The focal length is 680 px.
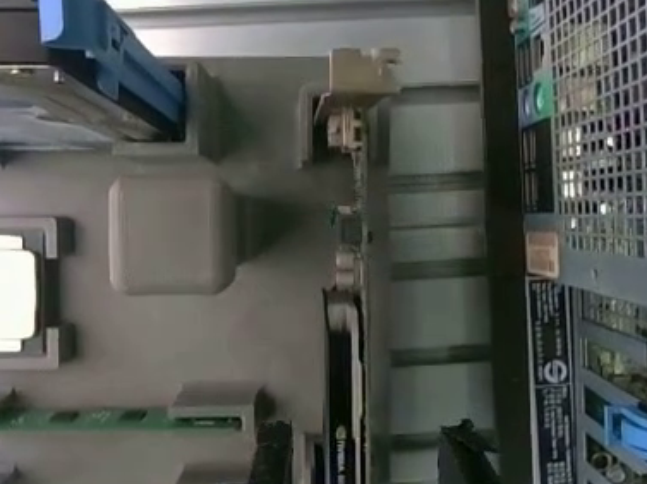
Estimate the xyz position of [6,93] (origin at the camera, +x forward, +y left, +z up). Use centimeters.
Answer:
(17.2, 8.1, 3.8)

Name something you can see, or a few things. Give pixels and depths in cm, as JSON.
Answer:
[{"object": "tray", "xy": [134, 349], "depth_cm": 30.6}, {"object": "gpu", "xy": [342, 399], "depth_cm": 23.0}]

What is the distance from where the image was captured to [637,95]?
0.184m

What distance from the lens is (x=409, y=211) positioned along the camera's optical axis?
1.013ft

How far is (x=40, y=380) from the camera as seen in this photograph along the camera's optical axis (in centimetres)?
30.5

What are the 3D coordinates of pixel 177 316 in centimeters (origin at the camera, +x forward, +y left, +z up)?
(30.6, 6.5, -3.4)

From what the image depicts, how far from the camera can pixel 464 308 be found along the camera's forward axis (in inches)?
12.21

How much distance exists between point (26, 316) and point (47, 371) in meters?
0.031

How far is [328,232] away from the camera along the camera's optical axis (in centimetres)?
30.5

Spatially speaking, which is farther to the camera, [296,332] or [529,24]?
[296,332]

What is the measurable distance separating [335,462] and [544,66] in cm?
16.5

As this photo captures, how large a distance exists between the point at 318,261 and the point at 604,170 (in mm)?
136

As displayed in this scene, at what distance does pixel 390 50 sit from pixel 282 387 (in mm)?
177

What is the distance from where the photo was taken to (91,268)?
30.4cm

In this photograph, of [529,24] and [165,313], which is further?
[165,313]

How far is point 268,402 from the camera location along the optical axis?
0.308 metres

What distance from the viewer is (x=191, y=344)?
0.306 meters

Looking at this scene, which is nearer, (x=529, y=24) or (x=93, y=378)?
(x=529, y=24)
